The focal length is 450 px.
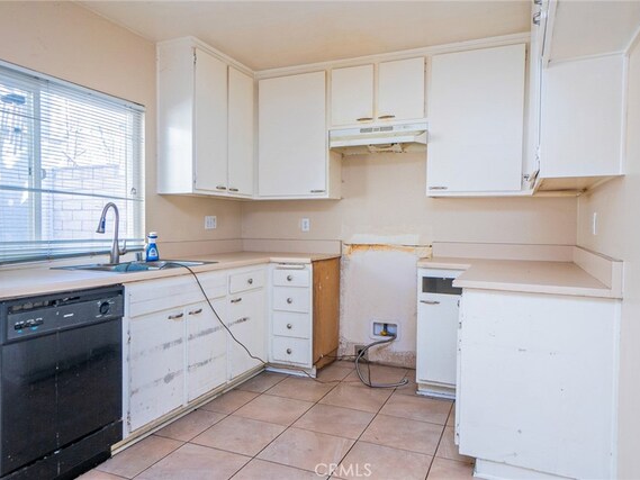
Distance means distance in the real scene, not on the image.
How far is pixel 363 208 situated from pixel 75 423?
2498 mm

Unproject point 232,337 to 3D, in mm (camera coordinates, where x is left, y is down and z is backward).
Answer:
(574, 639, -2901)

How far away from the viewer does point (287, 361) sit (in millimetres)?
3275

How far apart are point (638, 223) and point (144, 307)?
6.87 ft

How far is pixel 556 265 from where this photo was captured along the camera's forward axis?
110 inches

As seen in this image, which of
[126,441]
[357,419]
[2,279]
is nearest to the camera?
[2,279]

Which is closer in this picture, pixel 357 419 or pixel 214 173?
pixel 357 419

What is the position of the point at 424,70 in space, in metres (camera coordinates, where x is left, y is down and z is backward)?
(-0.72, -1.17, -3.10)

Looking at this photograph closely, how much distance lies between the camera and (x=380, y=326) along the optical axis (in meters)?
3.61

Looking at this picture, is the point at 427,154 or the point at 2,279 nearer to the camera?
the point at 2,279

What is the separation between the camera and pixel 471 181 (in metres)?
2.98

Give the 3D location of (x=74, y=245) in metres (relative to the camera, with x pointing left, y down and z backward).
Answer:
(1.37, 0.03, -2.46)

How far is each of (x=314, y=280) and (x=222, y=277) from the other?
2.42 feet

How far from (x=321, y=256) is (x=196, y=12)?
5.97 ft

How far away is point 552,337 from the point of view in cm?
187

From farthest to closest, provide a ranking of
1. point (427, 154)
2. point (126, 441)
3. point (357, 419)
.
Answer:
point (427, 154)
point (357, 419)
point (126, 441)

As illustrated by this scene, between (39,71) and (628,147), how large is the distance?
2682 mm

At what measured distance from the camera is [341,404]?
9.15ft

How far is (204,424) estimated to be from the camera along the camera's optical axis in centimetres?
246

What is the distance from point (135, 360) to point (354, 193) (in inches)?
85.2

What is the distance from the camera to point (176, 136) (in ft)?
9.70

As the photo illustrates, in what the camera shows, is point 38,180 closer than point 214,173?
Yes

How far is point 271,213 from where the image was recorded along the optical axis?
3.96 metres
